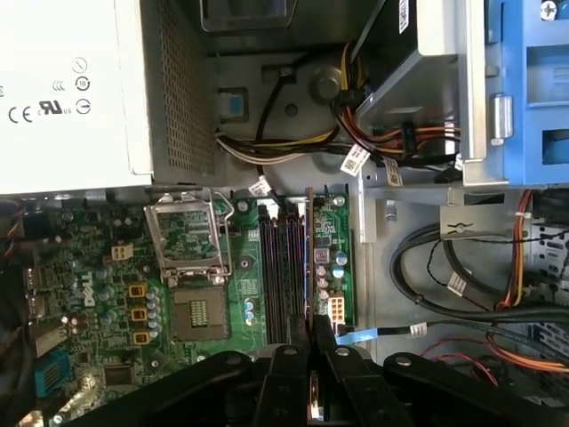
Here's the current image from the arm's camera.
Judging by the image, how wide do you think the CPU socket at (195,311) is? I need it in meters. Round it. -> 0.04
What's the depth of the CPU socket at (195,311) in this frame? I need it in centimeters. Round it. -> 27
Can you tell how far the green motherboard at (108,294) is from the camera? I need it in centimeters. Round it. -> 27
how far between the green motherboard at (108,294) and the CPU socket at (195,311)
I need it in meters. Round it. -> 0.07
